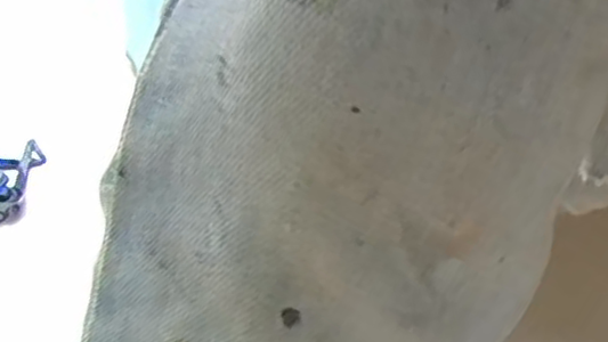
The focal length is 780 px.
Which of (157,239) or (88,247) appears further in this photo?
(88,247)

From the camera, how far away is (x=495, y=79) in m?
0.147

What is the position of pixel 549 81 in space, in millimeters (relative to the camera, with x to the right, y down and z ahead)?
(48, -17, 155)

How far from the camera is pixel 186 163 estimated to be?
0.166 meters

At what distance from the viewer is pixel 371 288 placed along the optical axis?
0.509 ft

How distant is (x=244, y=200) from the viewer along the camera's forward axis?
15.6 centimetres

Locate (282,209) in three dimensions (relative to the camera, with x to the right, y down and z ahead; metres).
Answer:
(-0.004, 0.007, 0.151)

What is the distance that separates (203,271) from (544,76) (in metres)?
0.080

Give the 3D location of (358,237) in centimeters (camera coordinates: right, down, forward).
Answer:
(1.1, 1.3, 15.1)

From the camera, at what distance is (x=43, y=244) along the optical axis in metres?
1.242

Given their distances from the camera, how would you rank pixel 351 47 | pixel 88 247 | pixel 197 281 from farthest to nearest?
pixel 88 247, pixel 197 281, pixel 351 47

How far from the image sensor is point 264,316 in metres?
0.159

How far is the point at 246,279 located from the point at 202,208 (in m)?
0.018

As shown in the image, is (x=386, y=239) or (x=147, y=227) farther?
(x=147, y=227)

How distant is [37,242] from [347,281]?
1.166 meters

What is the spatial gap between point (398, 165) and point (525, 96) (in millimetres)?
29

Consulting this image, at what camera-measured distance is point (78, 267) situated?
1306 millimetres

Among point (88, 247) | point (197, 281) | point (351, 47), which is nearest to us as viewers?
point (351, 47)

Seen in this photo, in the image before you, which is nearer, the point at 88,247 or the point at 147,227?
the point at 147,227

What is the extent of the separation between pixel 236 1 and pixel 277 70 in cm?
2.1

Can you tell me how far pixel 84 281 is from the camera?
131.5cm

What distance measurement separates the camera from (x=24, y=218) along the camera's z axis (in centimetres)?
120.2
